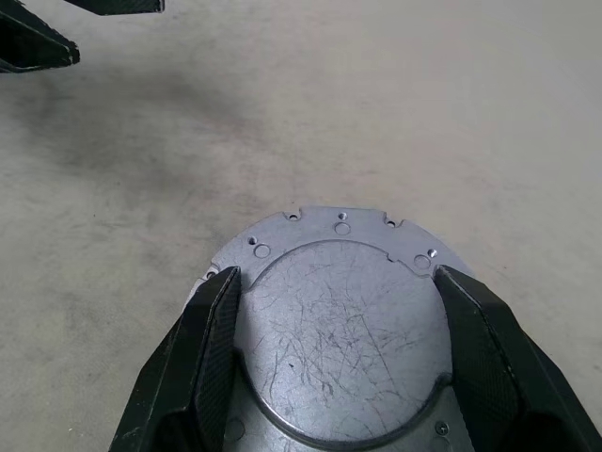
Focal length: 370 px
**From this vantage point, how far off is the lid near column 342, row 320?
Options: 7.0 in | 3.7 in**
3.7 in

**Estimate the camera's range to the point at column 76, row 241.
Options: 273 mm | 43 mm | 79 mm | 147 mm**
147 mm

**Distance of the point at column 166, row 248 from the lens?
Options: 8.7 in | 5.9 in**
5.9 in

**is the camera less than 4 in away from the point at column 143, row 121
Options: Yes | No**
No

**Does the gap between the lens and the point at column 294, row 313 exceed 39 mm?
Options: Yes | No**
Yes

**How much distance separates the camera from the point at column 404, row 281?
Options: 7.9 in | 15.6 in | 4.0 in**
4.0 in

